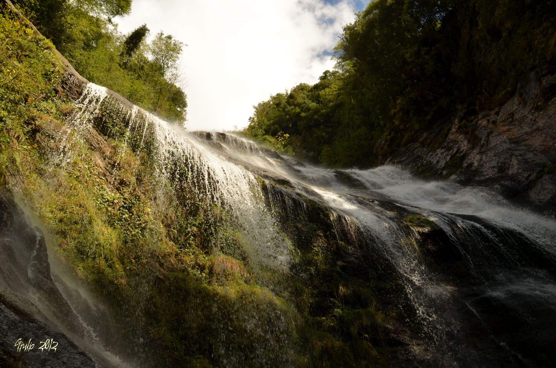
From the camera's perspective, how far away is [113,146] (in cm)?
706

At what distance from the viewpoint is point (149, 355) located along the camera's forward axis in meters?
4.55

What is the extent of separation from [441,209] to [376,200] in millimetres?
2569

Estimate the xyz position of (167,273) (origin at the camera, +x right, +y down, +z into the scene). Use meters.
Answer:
(-2.18, 1.75, 5.83)

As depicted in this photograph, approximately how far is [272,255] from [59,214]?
14.4 feet

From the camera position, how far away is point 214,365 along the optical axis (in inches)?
197

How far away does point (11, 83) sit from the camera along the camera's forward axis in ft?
16.7

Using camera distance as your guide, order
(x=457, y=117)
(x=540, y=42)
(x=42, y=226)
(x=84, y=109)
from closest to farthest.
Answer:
(x=42, y=226), (x=84, y=109), (x=540, y=42), (x=457, y=117)

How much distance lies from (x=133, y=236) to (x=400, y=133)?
53.4 feet

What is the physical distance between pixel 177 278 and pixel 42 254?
7.79ft

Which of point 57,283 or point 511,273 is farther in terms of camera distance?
point 511,273

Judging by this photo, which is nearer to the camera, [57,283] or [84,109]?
[57,283]

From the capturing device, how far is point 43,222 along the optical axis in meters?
4.84

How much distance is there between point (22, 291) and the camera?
3.09 meters

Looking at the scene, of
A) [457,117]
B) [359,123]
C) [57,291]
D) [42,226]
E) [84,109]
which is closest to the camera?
[57,291]

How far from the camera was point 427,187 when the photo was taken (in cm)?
1310

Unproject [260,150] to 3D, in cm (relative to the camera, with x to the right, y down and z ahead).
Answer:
(-105, -206, 1819)

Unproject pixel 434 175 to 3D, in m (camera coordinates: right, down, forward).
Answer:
(7.35, -0.38, 13.88)

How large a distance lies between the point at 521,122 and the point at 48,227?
14.5m

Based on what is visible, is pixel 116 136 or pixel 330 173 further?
pixel 330 173

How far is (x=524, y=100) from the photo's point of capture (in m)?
11.1

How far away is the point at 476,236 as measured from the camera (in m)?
8.20

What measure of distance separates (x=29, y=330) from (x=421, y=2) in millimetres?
19570
